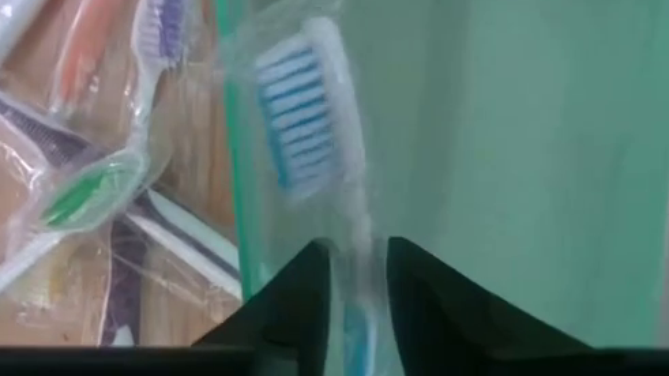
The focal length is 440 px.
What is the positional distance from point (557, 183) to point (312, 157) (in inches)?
4.28

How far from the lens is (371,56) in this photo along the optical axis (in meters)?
0.157

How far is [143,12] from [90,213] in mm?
70

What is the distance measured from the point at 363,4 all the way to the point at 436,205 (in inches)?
3.17

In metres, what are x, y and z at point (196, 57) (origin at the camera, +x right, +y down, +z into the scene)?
(-0.048, -0.045, 0.151)

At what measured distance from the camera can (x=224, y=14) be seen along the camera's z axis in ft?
0.488

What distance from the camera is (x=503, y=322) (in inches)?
2.58

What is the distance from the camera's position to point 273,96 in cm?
13.6

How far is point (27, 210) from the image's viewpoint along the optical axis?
15.0cm

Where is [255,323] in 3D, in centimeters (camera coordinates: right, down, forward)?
(-1.1, 1.9, 6.3)

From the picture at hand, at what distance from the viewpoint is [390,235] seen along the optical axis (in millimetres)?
177

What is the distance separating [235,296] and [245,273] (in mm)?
12

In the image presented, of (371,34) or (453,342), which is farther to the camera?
(371,34)

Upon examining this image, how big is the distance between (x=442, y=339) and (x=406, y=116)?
10.8cm

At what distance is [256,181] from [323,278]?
8.3 cm

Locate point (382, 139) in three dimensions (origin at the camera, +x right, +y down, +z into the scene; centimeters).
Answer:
(1.8, -1.8, 16.7)

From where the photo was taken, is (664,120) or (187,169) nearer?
(187,169)

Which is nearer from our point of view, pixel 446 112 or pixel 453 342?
pixel 453 342

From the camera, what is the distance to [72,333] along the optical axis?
0.162 m

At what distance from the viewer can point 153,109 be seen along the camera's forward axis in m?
0.151

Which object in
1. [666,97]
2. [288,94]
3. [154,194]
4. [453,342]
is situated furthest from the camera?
[666,97]

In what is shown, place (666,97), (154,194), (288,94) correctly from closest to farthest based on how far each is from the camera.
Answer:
(288,94) → (154,194) → (666,97)

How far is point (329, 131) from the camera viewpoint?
137mm
